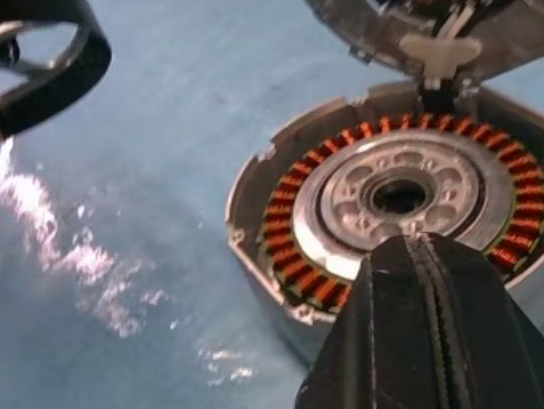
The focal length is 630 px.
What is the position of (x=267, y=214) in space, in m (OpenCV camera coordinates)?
(-0.001, 0.003, 0.188)

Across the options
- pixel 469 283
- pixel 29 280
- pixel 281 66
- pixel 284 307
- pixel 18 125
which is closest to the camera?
pixel 469 283

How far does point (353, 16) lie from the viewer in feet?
0.640

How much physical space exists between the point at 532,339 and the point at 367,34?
0.469 ft

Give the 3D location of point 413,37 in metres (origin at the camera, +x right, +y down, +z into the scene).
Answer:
(0.044, -0.051, 0.190)

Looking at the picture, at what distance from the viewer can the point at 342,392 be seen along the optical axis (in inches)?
2.64

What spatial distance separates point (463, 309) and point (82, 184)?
225mm

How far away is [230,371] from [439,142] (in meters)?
0.091

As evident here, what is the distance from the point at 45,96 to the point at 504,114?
0.473 feet

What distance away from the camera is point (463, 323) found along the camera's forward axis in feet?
0.236

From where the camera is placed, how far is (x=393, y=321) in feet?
0.239

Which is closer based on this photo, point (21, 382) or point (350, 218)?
point (350, 218)

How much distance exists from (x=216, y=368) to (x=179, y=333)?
2.0cm

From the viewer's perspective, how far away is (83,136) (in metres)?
0.301

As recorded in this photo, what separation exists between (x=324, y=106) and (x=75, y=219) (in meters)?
0.114

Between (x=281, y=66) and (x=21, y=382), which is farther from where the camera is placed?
(x=281, y=66)

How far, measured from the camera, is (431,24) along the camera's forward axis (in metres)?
0.187

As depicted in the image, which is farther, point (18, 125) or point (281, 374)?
point (18, 125)

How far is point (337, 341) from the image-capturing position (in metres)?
0.076

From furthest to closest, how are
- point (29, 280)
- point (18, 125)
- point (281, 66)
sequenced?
1. point (281, 66)
2. point (29, 280)
3. point (18, 125)

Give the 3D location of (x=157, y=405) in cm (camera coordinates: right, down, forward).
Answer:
(-3.2, 5.7, 18.7)

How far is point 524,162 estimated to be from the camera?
0.172 m

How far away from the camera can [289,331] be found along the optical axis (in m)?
0.165
